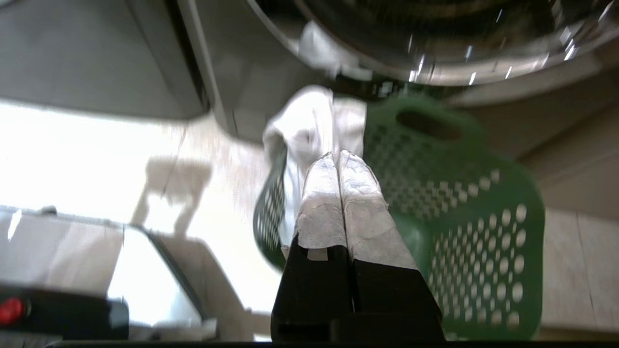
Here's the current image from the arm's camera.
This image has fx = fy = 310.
depth of the white clothes at x=309, y=121
In cm, please. -> Looks like 43 centimeters.
At what distance from the camera does the basket at x=459, y=207 appear in cm? -> Looks like 60 centimeters.
Length of the straight line joining the basket at x=459, y=207 and the white clothes at x=309, y=121 in cm? -> Roughly 36 centimeters in a straight line.
I'd like the distance from the camera to the surface at x=508, y=37. In cm, please. -> It's roughly 37 centimeters from the lens.
Roughly how far is the surface at x=220, y=19 from the surface at x=372, y=33 in the actual scene in cm? -> About 21 centimeters apart.
i need the depth for the surface at x=220, y=19
In cm, please. -> The depth is 43 centimeters.
In the actual world, the surface at x=508, y=37 is how far from the surface at x=233, y=210 in cm? -> Somewhere around 58 centimeters.
What's the range from the camera to the surface at x=372, y=33 in cm? -> I'd say 40 centimeters.
